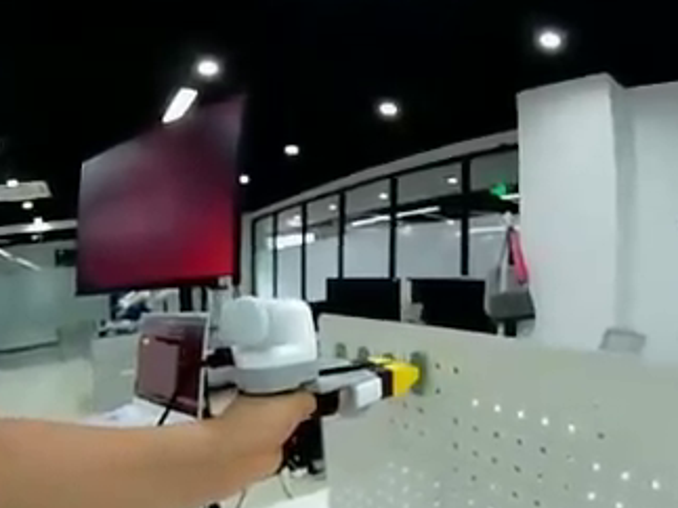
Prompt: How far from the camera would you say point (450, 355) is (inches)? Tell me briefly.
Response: Point (450, 355) has a depth from the camera of 15.9 in.

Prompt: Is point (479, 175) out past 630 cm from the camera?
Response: no

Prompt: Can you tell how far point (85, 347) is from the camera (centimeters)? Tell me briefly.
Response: Relative to the camera, point (85, 347) sits at a depth of 534.6 cm.

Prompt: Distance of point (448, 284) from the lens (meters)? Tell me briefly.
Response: Point (448, 284) is at a depth of 3.774 m.

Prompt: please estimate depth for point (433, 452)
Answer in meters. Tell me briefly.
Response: The depth of point (433, 452) is 0.417 m.

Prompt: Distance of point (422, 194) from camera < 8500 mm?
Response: yes

